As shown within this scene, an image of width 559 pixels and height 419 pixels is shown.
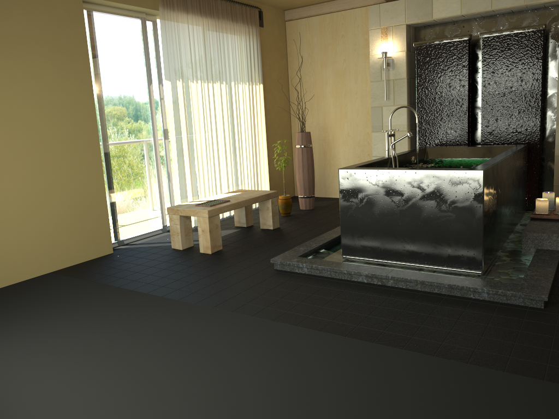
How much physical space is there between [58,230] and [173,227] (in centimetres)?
99

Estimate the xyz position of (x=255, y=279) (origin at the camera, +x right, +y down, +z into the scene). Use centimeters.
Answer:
(-18, 57, 358)

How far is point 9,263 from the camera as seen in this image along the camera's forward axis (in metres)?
3.79

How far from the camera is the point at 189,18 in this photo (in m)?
5.24

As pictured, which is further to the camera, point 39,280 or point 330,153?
point 330,153

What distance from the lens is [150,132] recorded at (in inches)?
202

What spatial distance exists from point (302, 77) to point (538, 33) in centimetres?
301

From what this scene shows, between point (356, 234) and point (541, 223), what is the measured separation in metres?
1.53

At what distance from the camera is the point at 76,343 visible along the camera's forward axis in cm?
269

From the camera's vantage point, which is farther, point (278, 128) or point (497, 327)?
point (278, 128)

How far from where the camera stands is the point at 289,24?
6.83 metres

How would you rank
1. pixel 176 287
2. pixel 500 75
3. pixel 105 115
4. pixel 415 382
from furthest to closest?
pixel 500 75 → pixel 105 115 → pixel 176 287 → pixel 415 382

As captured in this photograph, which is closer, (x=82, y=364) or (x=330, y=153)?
(x=82, y=364)

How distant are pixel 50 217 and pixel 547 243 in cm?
395

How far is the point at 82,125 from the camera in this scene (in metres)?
4.27

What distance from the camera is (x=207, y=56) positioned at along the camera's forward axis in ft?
18.1

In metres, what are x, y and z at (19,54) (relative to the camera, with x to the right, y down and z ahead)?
(-2.03, -1.15, 3.79)

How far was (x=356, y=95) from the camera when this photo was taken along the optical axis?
254 inches

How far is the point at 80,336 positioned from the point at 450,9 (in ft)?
16.1

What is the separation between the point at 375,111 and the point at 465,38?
128cm

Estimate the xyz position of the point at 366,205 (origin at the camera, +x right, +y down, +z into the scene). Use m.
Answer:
(0.66, 0.03, 3.69)

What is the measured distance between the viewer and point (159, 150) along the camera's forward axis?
523cm

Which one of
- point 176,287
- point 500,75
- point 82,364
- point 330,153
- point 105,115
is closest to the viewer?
point 82,364
